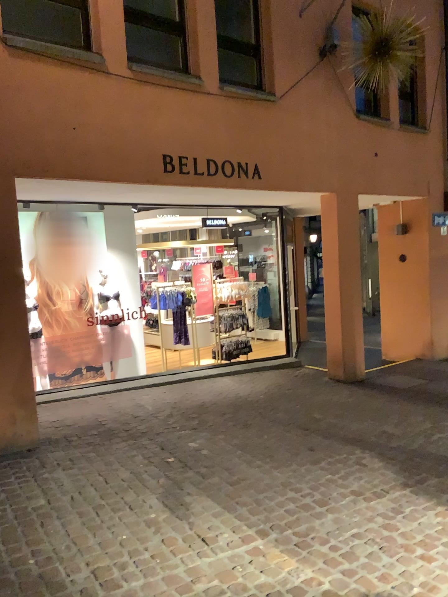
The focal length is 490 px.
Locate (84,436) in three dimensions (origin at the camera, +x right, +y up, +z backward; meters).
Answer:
(-1.20, -1.25, -4.28)

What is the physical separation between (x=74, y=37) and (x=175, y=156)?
52.7 inches

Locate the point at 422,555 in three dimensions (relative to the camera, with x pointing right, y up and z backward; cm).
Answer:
(105, -139, -261)

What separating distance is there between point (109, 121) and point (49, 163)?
0.73 meters

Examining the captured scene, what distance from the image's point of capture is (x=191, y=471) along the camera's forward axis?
143 inches

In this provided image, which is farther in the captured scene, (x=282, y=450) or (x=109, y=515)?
(x=282, y=450)

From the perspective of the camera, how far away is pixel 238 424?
4.73 meters

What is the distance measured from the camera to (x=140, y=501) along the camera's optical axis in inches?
124

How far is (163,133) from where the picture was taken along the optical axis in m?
4.84

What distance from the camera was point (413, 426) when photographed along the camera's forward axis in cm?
470

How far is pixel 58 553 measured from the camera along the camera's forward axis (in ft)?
8.40

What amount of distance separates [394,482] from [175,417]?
85.9 inches

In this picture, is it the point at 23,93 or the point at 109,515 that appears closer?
the point at 109,515

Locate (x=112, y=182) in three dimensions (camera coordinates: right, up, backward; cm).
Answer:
(-101, 100, -450)

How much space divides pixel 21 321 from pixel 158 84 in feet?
8.55

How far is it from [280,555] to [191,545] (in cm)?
48

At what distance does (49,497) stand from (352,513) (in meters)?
1.92

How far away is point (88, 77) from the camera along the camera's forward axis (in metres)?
4.32

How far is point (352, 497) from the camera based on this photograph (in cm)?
330

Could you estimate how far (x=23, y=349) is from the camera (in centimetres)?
400
